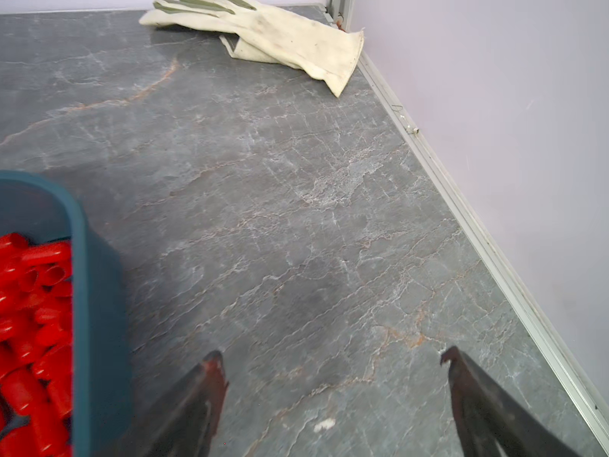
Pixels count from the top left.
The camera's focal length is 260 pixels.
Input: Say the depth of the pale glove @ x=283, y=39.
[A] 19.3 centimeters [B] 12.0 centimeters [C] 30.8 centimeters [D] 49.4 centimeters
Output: [C] 30.8 centimeters
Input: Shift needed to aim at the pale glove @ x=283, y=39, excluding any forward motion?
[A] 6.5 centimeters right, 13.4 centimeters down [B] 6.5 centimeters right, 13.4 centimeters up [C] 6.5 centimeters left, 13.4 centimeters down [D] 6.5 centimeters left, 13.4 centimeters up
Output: [D] 6.5 centimeters left, 13.4 centimeters up
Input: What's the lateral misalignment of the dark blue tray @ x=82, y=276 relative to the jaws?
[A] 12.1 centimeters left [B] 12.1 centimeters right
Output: [A] 12.1 centimeters left
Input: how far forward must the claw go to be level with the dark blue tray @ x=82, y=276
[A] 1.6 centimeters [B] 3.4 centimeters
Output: [B] 3.4 centimeters
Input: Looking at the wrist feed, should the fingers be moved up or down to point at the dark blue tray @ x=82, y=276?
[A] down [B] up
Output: [B] up
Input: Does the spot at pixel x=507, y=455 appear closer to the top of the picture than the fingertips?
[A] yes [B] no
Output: [B] no
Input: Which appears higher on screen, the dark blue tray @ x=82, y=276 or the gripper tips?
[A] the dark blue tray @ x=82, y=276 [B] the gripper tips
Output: [A] the dark blue tray @ x=82, y=276
